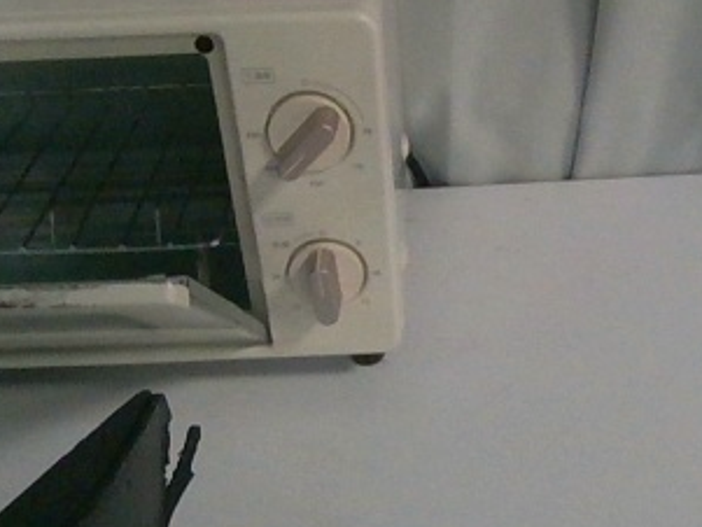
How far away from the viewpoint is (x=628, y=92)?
0.587 metres

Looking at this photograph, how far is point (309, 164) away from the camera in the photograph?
1.287ft

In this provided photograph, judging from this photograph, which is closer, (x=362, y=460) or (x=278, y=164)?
(x=278, y=164)

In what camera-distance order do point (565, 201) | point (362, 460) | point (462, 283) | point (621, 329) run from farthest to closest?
point (565, 201) > point (462, 283) > point (621, 329) > point (362, 460)

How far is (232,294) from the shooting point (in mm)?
462

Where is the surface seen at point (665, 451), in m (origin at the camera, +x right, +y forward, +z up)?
(0.150, 0.437, -0.089)

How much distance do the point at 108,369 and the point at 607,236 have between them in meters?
0.309

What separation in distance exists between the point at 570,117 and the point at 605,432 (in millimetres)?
240

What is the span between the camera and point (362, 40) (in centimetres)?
36.7

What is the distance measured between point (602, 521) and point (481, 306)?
6.31 inches

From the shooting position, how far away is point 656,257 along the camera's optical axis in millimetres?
560

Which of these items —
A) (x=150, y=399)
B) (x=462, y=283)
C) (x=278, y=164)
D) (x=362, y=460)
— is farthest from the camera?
(x=462, y=283)

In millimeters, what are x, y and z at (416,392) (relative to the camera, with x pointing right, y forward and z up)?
(34, 483, -66)

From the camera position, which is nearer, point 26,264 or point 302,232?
point 302,232

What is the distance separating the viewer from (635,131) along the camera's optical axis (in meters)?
0.609

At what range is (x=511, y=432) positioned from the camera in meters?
0.455

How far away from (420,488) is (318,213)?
134 mm

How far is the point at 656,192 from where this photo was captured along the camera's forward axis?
61.9 centimetres

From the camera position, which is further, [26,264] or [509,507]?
[26,264]

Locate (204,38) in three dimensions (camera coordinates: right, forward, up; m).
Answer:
(-0.058, 0.371, 0.090)

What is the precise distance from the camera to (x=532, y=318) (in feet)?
1.716

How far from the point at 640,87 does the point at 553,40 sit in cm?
6.6

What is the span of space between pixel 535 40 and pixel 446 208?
0.126 m
